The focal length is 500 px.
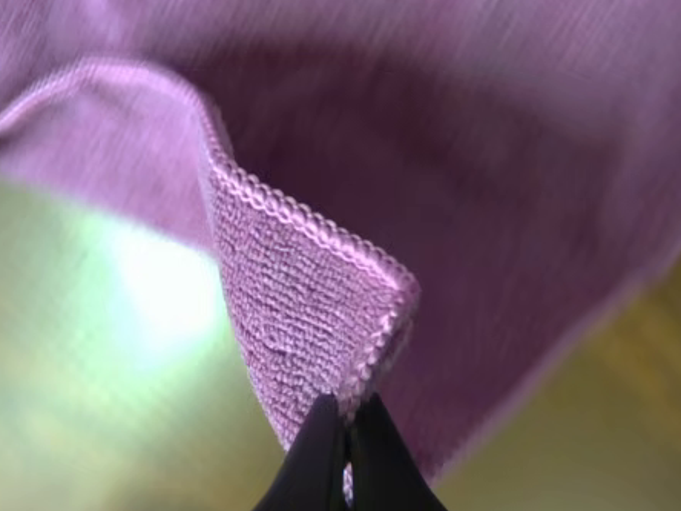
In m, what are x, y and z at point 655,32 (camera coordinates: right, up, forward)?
(0.096, 0.067, 0.148)

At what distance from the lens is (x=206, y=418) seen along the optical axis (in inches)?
9.60

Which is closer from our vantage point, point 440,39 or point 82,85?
point 440,39

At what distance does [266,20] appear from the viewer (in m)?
0.169

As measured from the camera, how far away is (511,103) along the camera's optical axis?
166mm

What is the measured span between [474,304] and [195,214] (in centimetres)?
11.8

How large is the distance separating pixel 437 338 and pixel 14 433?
0.772ft

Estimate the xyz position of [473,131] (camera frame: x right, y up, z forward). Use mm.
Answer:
(47, 44, 175)

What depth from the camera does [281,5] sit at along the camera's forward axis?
166 millimetres

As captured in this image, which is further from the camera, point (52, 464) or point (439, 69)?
point (52, 464)

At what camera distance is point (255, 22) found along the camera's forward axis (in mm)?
170

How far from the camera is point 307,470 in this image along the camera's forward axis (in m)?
0.064

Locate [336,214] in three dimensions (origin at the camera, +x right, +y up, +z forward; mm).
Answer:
(-1, 16, 195)

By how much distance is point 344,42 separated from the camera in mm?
168

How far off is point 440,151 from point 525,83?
0.036 meters

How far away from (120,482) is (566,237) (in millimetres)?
255

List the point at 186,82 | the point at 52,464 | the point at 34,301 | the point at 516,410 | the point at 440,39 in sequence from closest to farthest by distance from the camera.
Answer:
the point at 440,39 < the point at 186,82 < the point at 516,410 < the point at 34,301 < the point at 52,464

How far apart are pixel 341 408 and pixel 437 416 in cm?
13.6

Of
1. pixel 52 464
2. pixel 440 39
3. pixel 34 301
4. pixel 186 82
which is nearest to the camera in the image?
pixel 440 39

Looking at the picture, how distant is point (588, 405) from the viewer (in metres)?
0.210

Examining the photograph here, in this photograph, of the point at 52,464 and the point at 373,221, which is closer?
the point at 373,221

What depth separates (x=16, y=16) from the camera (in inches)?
7.40

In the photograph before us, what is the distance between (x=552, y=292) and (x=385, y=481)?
0.150 m
